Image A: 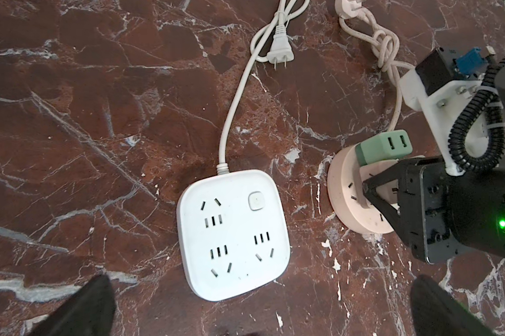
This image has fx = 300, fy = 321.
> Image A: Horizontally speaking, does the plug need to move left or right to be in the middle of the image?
left
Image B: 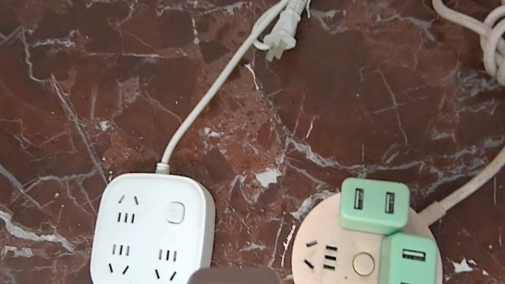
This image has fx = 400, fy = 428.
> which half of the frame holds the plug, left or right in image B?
right
